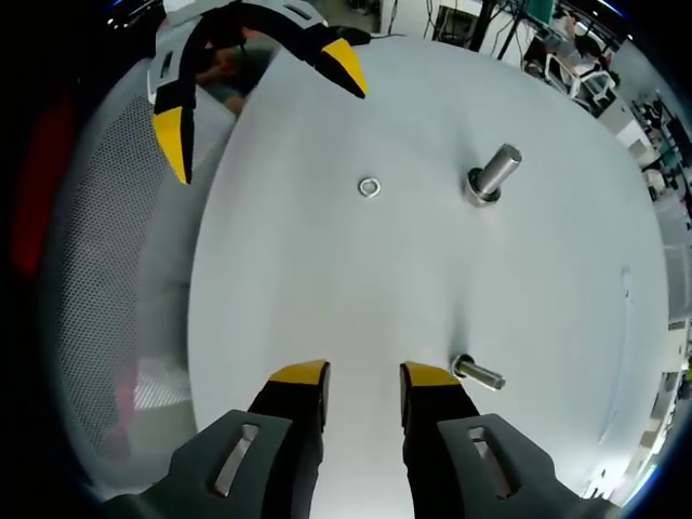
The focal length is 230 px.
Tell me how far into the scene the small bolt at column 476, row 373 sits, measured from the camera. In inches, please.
around 4.9 in
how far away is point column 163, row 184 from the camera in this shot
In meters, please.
around 0.175 m
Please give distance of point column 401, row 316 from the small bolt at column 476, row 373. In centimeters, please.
around 7.1 cm
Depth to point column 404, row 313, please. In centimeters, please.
around 16.7 cm
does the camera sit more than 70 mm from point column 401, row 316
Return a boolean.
true
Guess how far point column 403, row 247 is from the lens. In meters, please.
around 0.178 m
